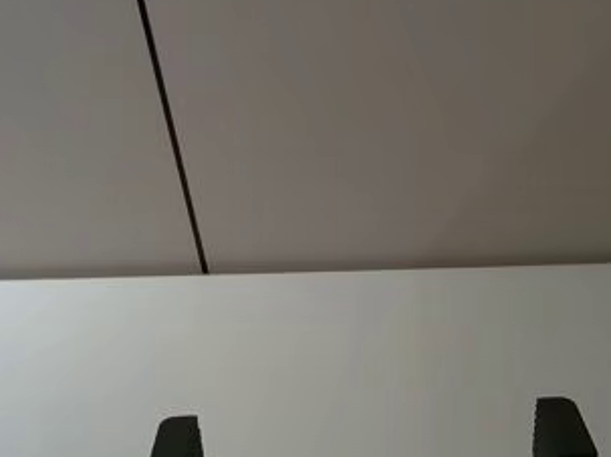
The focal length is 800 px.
Pixel x=251, y=335 lies at roughly 54 cm from the camera.
Of pixel x=462, y=441 and pixel x=146, y=133, the camera is closer to pixel x=462, y=441.
Between pixel x=251, y=335 and pixel x=370, y=286, the distance is 9 cm.
The camera's distance to pixel x=370, y=286 comes out to 56 cm.
The z-distance from the camera to pixel x=150, y=41 is 50 cm.
